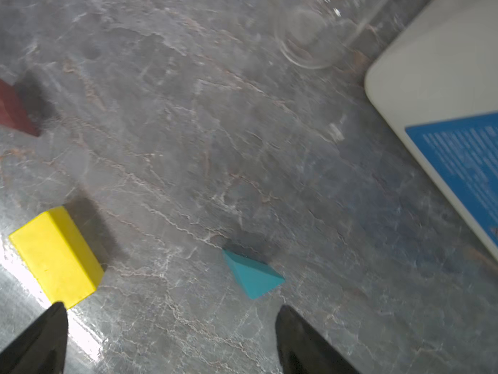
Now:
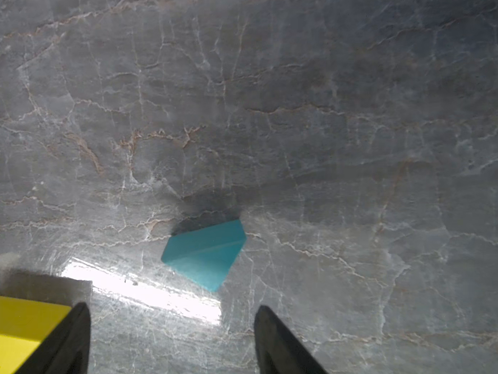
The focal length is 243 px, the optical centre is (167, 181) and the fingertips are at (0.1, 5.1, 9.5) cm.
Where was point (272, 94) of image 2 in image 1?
[323, 210]
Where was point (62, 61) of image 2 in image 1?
[228, 100]
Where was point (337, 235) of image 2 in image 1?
[310, 308]
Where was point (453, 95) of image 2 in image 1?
[392, 270]
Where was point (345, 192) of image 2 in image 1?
[325, 286]
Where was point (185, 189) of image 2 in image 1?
[248, 226]
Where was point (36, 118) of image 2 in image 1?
[188, 115]
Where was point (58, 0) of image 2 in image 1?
[249, 68]
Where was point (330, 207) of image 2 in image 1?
[314, 290]
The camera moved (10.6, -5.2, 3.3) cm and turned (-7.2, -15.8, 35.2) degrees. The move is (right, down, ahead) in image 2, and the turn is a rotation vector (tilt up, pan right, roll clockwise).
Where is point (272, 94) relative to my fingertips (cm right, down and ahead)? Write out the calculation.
Match in image 1: (323, 210)
Lens distortion: small
With the camera's turn undone = (323, 210) rotated by (7.2, 15.8, -35.2) degrees = (415, 38)
Shift in x = 415 - 272 = 143 px
Pixels from centre = 415 - 167 = 248 px
Depth = (focal length * move right - pixels from centre * move ahead) / shift = (243 * 10.6 - 248 * 3.3) / 143 = (2575.8 - 818.4) / 143 = 1757.4 / 143 = 12.3 cm
Right of the camera ≈ 5.3 cm
Down from the camera ≈ -4.1 cm
From the fingertips = (right, down, depth) - fingertips = (5.3, -4.1, 12.3) - (0.1, 5.1, 9.5) = (5.2, -9.2, 2.8) cm
Is that point where the fingertips would close? no
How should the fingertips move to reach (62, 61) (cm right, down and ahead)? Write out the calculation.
Match in image 1: (228, 100)
Lens distortion: small
With the camera's turn undone = (228, 100) rotated by (7.2, 15.8, -35.2) degrees = (228, 12)
Shift in x = 228 - 62 = 166 px
Pixels from centre = 228 - 167 = 61 px
Depth = (focal length * move right - pixels from centre * move ahead) / shift = (243 * 10.6 - 61 * 3.3) / 166 = (2575.8 - 201.3) / 166 = 2374.5 / 166 = 14.3 cm
Right of the camera ≈ -6.2 cm
Down from the camera ≈ -6.6 cm
From the fingertips = (right, down, depth) - fingertips = (-6.2, -6.6, 14.3) - (0.1, 5.1, 9.5) = (-6.3, -11.7, 4.8) cm
Is that point where the fingertips would close? no
